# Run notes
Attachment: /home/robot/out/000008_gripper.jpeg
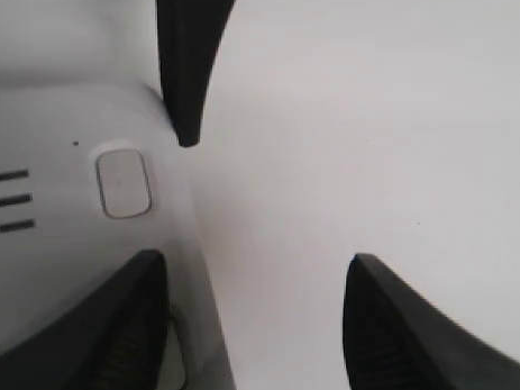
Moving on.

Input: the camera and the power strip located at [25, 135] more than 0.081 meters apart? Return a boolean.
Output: true
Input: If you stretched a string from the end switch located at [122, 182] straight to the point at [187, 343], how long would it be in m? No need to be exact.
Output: 0.04 meters
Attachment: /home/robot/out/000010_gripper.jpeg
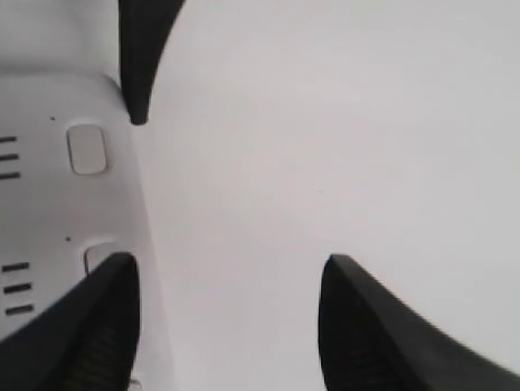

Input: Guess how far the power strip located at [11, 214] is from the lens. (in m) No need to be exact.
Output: 0.16 meters
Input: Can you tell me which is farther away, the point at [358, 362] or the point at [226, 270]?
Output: the point at [226, 270]
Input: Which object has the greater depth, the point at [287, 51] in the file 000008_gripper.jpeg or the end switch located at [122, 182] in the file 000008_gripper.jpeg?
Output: the point at [287, 51] in the file 000008_gripper.jpeg
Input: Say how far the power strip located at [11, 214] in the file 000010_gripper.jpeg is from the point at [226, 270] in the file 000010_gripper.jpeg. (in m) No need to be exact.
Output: 0.08 meters
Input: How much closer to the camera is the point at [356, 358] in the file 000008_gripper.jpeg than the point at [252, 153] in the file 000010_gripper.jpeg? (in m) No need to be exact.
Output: 0.10 meters
